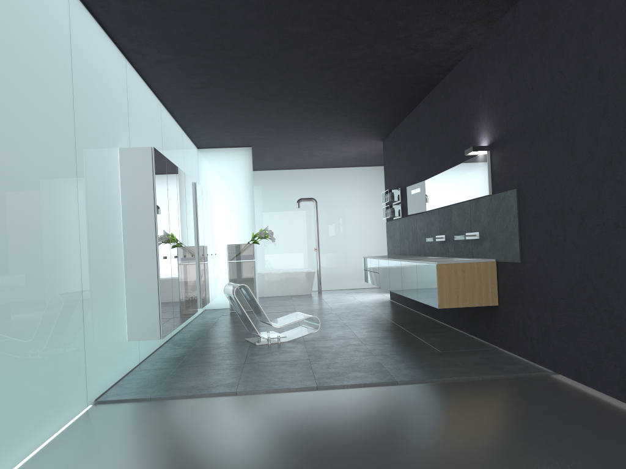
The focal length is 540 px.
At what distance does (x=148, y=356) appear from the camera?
7093 millimetres

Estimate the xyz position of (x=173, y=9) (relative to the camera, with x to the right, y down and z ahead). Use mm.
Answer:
(-1404, -2383, 5447)

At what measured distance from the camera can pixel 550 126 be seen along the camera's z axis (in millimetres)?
5113

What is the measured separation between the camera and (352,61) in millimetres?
7249

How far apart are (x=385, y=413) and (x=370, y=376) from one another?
3.77 ft

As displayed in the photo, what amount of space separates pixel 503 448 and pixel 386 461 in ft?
2.53

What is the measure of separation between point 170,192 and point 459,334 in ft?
14.6

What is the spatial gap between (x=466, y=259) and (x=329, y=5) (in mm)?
3675

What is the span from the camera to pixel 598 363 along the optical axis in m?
4.51

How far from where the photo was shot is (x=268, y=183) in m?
16.6

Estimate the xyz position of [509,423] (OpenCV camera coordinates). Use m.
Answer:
(1.43, 1.29, 3.93)

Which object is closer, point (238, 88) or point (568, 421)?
point (568, 421)

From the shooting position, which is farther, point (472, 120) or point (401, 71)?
point (401, 71)

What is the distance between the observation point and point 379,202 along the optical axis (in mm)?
16818

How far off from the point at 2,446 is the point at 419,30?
5707 mm

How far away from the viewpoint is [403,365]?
588 centimetres

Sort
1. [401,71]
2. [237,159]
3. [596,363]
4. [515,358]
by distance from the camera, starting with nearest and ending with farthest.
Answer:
[596,363] < [515,358] < [401,71] < [237,159]

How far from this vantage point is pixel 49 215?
4.22 meters

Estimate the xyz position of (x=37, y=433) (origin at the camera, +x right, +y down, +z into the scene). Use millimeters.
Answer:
(-1955, 1333, 3847)

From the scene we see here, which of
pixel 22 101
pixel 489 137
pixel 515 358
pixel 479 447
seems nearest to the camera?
pixel 479 447

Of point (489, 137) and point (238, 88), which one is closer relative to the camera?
point (489, 137)

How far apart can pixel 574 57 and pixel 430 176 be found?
448 centimetres

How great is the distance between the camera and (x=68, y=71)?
188 inches
